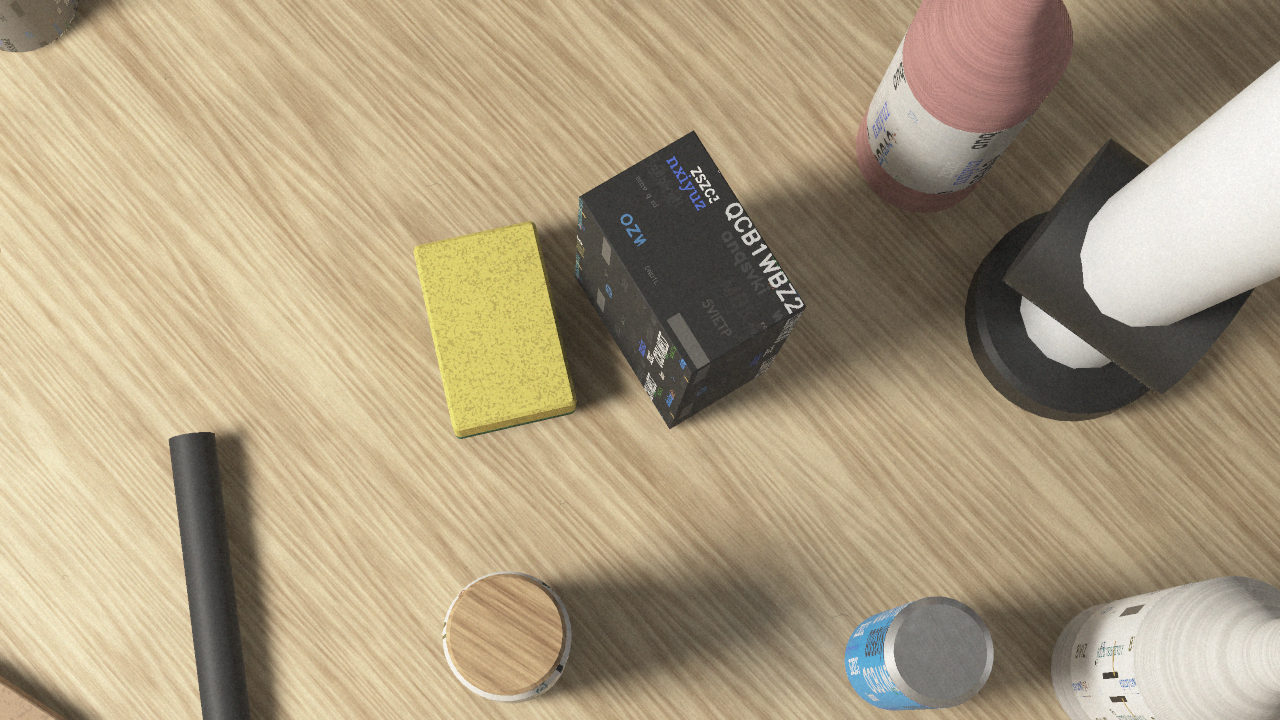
Check whether the distance from the camera to the jar seen at (x=507, y=637) is below 0.6 metres.

Nope

Distance between point (x=536, y=674) and the sponge seen at (x=495, y=329) please
[metres]

0.211 metres

i need the depth for the sponge seen at (x=495, y=329)
[metres]

1.039 metres

In the actual world, point (x=640, y=362) is how far from the box seen at (x=683, y=279) in metres?

0.127 metres

Estimate how far from the lens the can seen at (x=920, y=655) is. [metres]

0.916 metres

distance the can seen at (x=920, y=655) and the jar seen at (x=507, y=637)
[metres]

0.197 metres

Report the depth value at the box seen at (x=683, y=279). [metres]

0.909 metres

